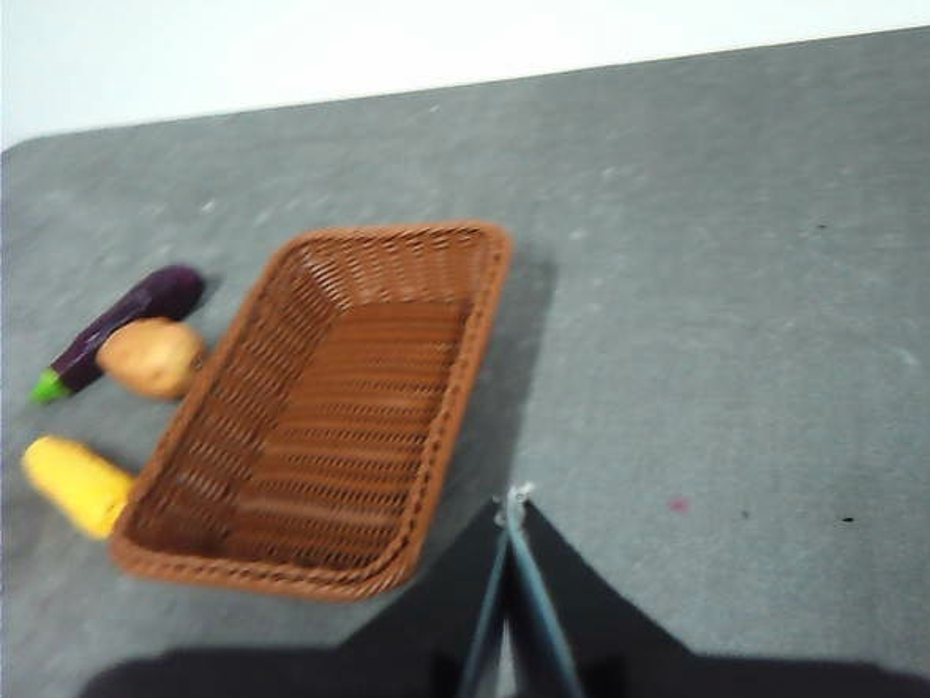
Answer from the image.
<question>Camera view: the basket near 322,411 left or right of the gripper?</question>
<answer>left</answer>
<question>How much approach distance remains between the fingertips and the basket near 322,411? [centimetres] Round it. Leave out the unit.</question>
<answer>35</answer>
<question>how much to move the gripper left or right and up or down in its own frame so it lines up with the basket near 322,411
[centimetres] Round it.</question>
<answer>left by 14 / down by 13</answer>
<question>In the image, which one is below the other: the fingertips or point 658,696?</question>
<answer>point 658,696</answer>
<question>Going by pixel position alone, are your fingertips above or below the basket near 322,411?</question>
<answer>below</answer>
